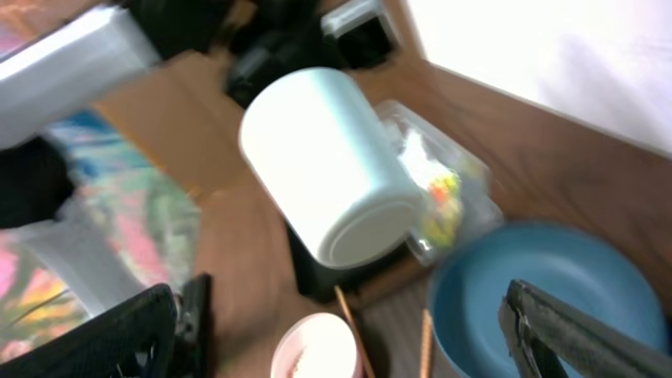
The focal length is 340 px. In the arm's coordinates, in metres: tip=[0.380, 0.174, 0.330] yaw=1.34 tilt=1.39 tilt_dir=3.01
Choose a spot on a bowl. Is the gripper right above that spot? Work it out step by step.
Bowl: at (316, 351)
Where the gripper would land: below the picture
Error right in the picture: about -0.195 m
Error up in the picture: about 0.183 m
Picture right, in the arm's axes = (cos(yaw), sin(yaw)) = (cos(1.34), sin(1.34)) = (0.229, 0.973)
Picture up, in the arm's axes = (-sin(yaw), cos(yaw)) = (-0.973, 0.229)
Move = error right * picture right + error up * picture up = -0.195 * (0.229, 0.973) + 0.183 * (-0.973, 0.229) = (-0.223, -0.148) m
New position = tip + move = (0.380, 0.174) + (-0.223, -0.148) = (0.157, 0.026) m
Length of the move = sqrt((-0.223)^2 + (-0.148)^2) = 0.268 m
Lined up (within 0.02 m)? 0.268 >= 0.02, so no
